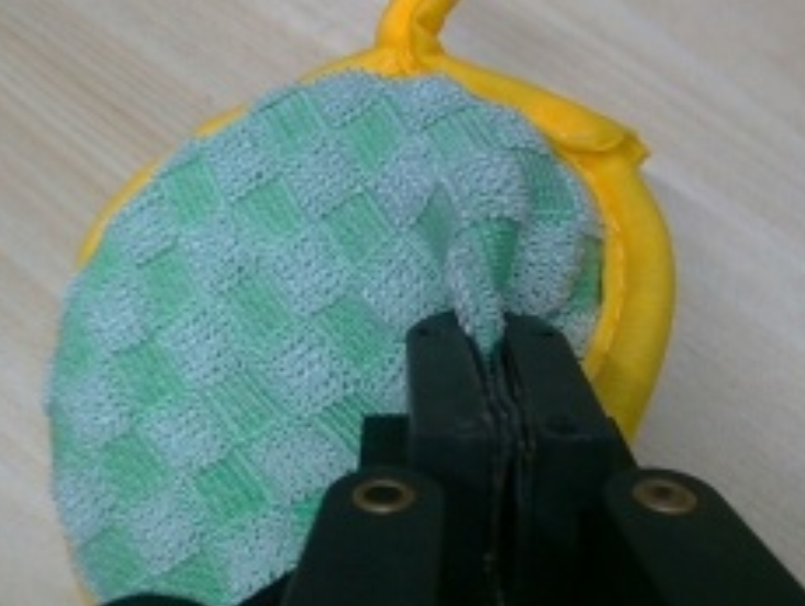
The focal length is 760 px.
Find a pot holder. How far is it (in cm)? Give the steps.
Position in the image: (411, 190)
Edge pixels: (74, 564), (607, 121)
Size in pixels = sqrt((607 - 74)^2 + (564 - 121)^2) = 693 px
Physical size: about 11.8 cm
Depth = focal length * physical size / size in pixels = 760 * 11.8 / 693 = 12.9 cm
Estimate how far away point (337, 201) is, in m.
0.128
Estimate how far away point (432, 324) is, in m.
0.107
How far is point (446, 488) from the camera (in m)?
0.078
